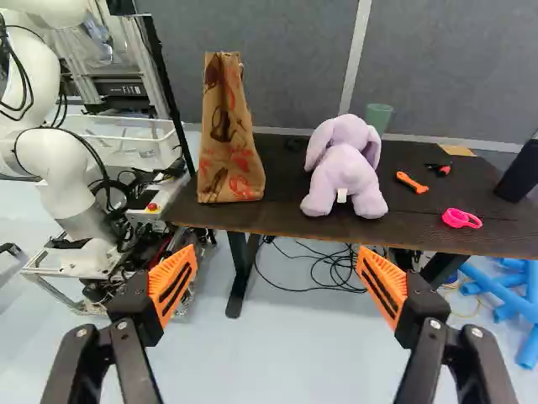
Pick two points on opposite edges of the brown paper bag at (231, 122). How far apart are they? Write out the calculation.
Real size ~ 32.2 cm
Edge pixels: (231, 52), (231, 201)
Size in the image = 201 - 52 = 149 px
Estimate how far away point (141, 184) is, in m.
0.832
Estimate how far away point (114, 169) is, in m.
0.807
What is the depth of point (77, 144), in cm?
50.4
